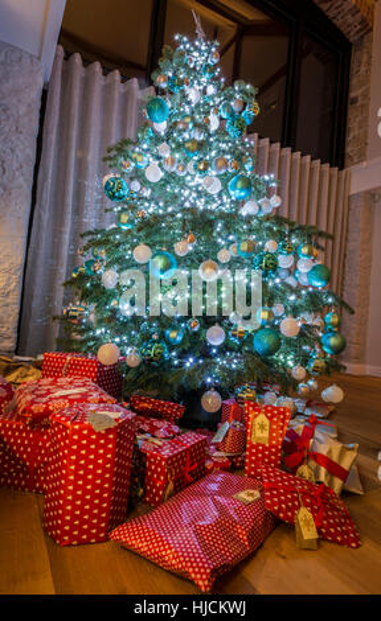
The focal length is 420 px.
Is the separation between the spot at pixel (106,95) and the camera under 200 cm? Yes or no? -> no
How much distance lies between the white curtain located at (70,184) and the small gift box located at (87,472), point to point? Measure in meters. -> 2.346 m
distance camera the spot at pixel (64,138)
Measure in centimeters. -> 294.9 cm
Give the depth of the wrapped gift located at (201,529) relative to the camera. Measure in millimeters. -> 996 mm
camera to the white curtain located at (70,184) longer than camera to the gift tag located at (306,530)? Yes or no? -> yes
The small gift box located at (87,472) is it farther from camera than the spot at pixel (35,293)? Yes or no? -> no
